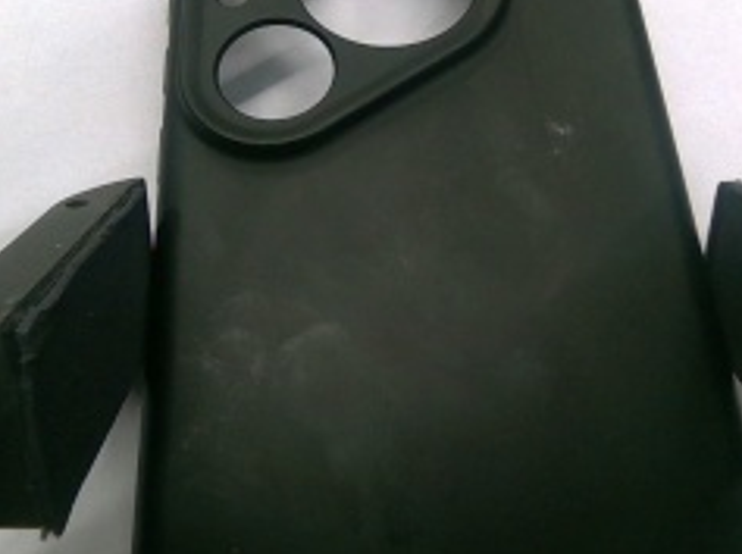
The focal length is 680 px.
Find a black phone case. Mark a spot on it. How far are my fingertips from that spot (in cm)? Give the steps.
Where the fingertips would meet: pixel (417, 222), depth ≈ 11.2 cm
Black phone case: pixel (443, 411), depth ≈ 7.8 cm
Forward = object depth - fingertip depth = 7.8 - 11.2 = -3.4 cm
Right of the fingertips ≈ 0.0 cm
Down from the fingertips ≈ 2.1 cm
Straight-line distance = sqrt(forward^2 + right^2 + down^2) = sqrt((-3.4)^2 + 0.0^2 + 2.1^2) = 4.0 cm
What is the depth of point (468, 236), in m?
0.086
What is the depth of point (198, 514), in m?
0.075
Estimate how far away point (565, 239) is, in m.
0.085
